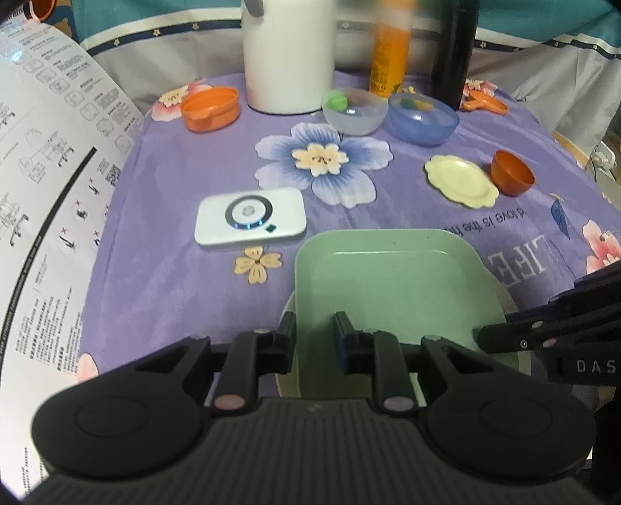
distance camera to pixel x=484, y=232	26.8 cm
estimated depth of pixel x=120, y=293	22.5 cm
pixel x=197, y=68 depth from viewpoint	45.4 cm
